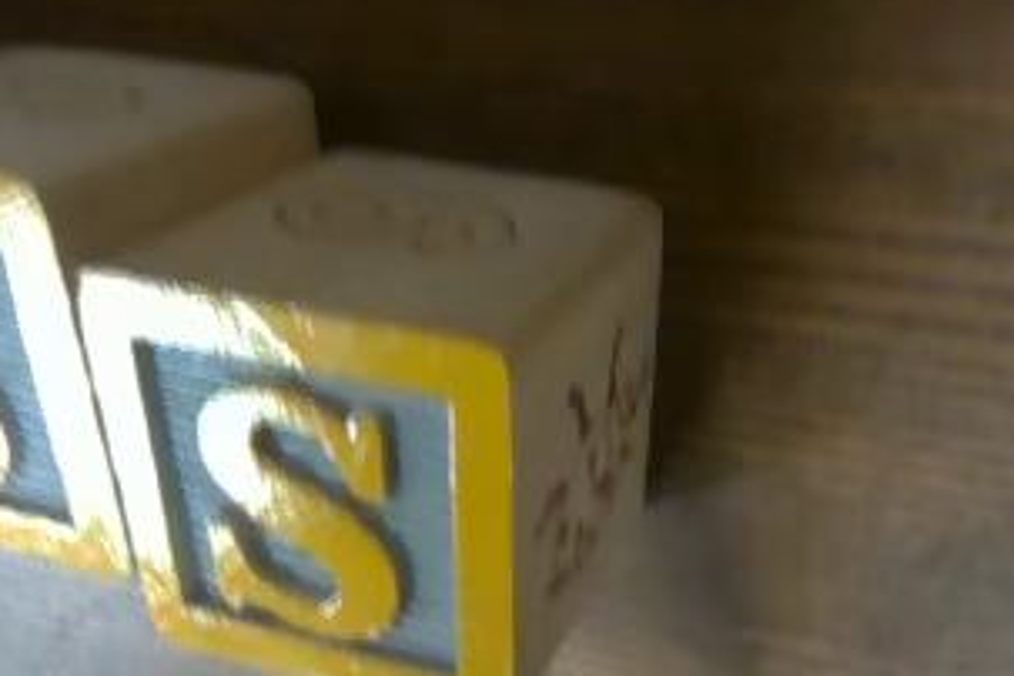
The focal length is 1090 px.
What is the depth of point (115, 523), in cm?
8.0
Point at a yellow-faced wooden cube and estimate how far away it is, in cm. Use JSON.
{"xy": [373, 339], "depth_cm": 6.5}
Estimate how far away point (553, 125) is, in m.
0.09
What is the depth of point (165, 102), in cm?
8.3
